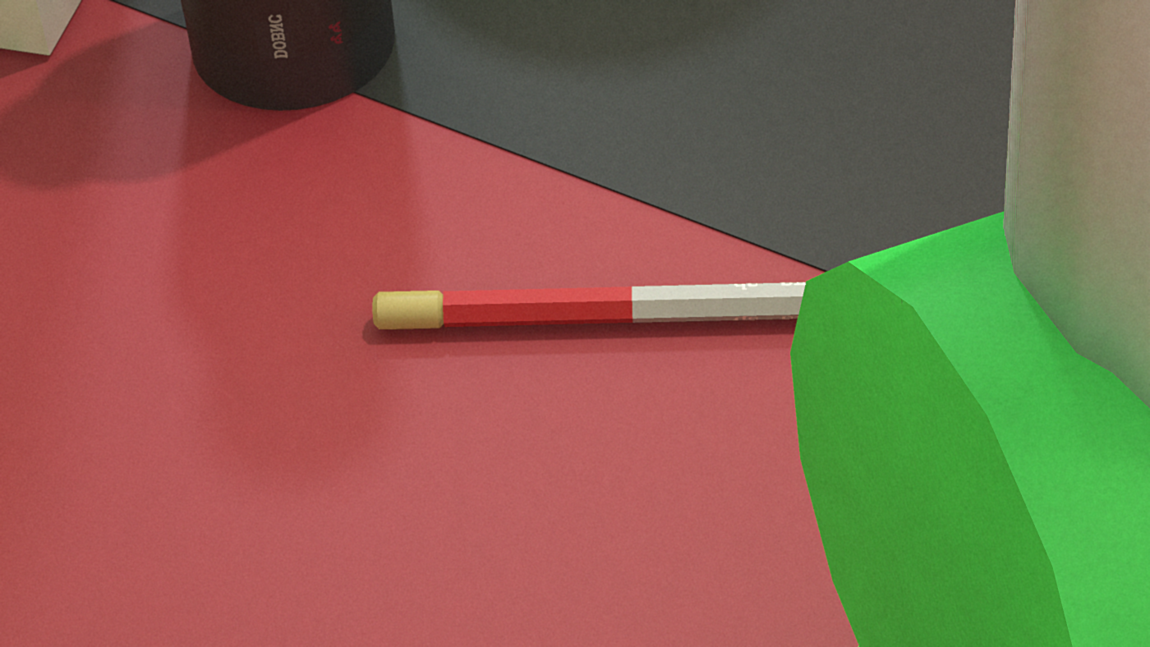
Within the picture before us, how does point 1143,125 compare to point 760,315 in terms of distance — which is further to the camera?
point 760,315

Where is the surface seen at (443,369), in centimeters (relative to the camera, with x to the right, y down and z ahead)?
(-2.5, 0.9, 51.0)

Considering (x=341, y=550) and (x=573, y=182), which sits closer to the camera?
(x=341, y=550)

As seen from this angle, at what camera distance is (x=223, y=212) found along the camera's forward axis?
0.542 m

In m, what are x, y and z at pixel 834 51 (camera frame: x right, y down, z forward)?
(0.056, -0.059, 0.567)

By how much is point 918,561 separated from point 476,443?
0.579ft

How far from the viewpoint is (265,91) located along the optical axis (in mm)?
557

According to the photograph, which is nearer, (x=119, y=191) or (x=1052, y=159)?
(x=1052, y=159)

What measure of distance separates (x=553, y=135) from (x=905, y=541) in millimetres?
233

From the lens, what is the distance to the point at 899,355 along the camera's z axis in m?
0.316

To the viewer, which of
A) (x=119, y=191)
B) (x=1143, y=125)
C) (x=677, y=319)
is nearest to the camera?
(x=1143, y=125)

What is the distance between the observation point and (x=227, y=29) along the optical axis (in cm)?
54.7

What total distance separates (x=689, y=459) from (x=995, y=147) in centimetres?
10.5

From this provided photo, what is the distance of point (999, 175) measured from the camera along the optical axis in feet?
1.770

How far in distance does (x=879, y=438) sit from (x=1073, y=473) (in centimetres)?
4.2

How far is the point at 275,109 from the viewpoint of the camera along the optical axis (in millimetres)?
561

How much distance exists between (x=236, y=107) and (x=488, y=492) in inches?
4.77

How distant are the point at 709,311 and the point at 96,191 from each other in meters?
0.133

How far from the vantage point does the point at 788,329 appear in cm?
51.4

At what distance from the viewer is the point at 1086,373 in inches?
11.73

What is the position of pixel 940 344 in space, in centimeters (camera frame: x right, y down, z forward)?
(4.2, 0.2, 30.2)

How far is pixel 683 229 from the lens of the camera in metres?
0.533

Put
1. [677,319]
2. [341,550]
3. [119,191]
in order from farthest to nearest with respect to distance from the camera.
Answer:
[119,191] → [677,319] → [341,550]
